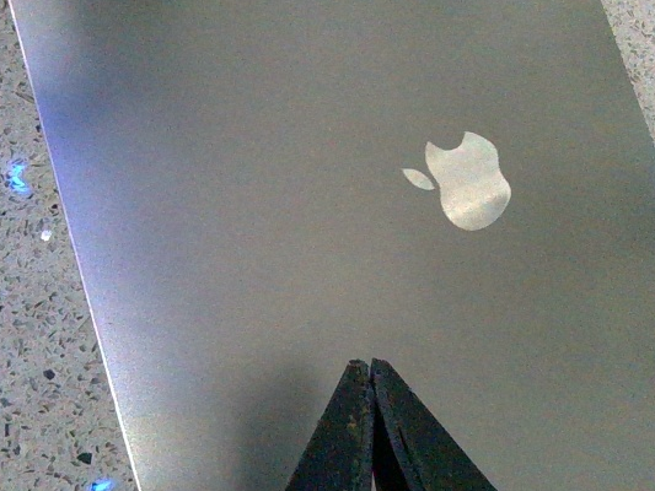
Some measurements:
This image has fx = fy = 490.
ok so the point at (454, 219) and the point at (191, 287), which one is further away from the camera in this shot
The point at (454, 219).

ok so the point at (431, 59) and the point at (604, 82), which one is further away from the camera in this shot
The point at (604, 82).

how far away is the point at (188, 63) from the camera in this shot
Approx. 5.7 inches.

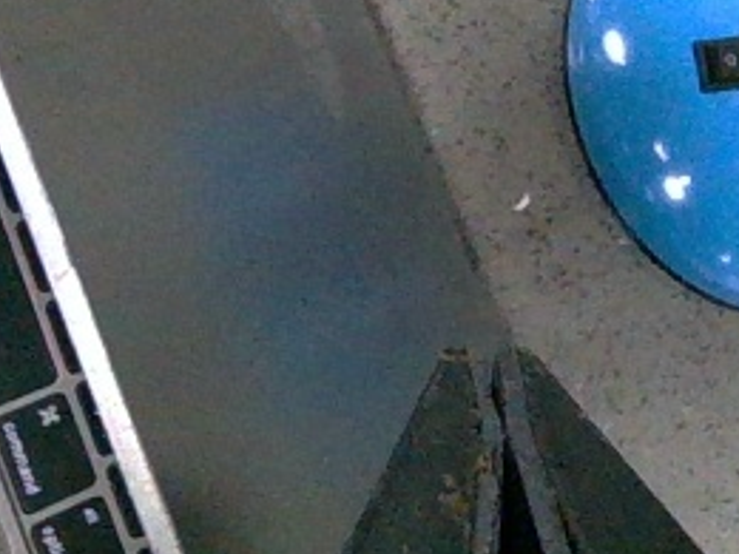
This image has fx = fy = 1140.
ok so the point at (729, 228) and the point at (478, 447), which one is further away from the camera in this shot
The point at (729, 228).

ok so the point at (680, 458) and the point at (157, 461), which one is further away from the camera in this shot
The point at (680, 458).

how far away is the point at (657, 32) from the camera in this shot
Approx. 12.5 inches.

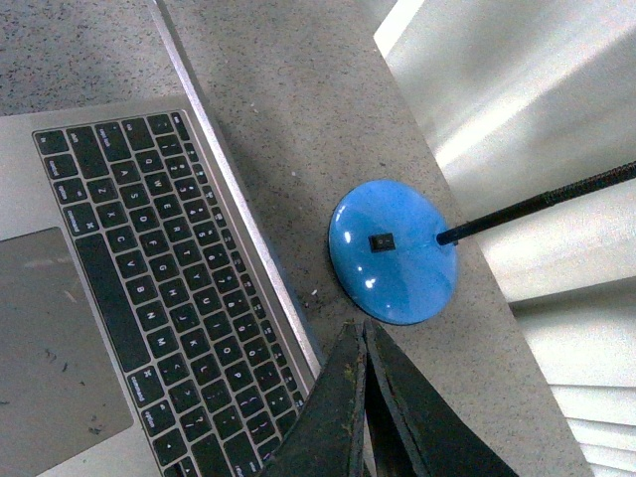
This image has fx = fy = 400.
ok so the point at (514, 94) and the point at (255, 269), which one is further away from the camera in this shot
The point at (514, 94).

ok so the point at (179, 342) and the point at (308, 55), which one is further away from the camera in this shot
The point at (308, 55).

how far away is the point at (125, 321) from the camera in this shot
Approx. 10.0 inches.

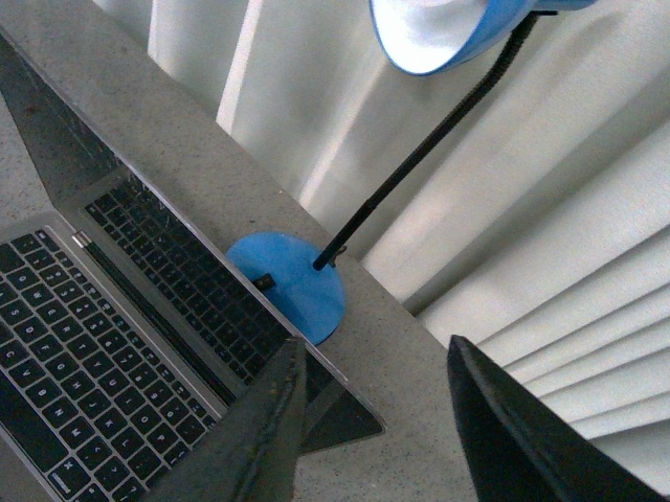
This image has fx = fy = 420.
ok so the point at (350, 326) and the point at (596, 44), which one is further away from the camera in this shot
The point at (350, 326).

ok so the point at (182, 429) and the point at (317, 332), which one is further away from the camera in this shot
The point at (317, 332).

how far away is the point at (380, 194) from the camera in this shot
Approx. 14.1 inches.

